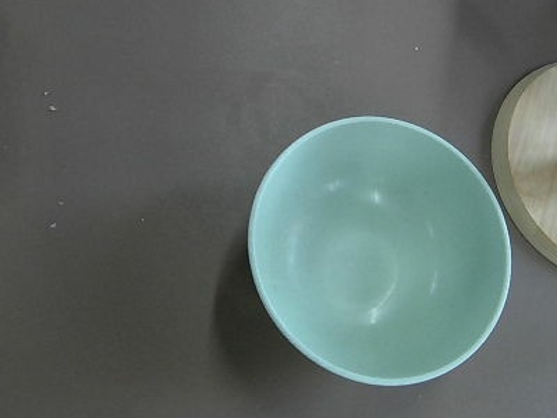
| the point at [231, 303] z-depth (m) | 0.353 |
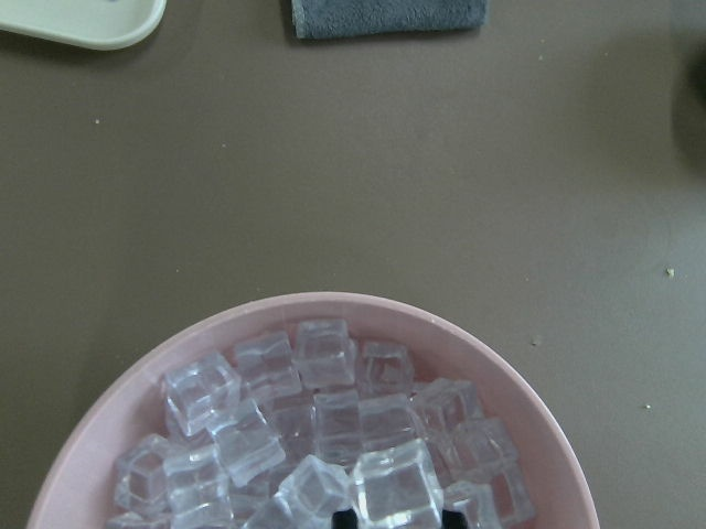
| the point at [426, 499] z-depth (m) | 0.175 |
